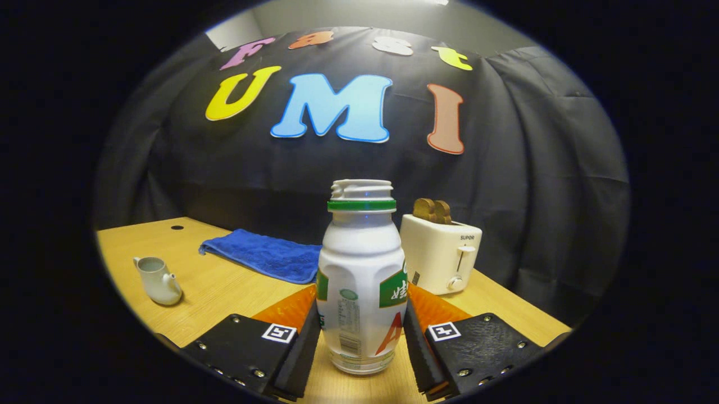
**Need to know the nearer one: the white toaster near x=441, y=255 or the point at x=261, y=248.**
The white toaster near x=441, y=255

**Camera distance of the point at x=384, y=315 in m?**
Approx. 0.079 m

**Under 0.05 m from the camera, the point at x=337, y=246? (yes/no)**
No

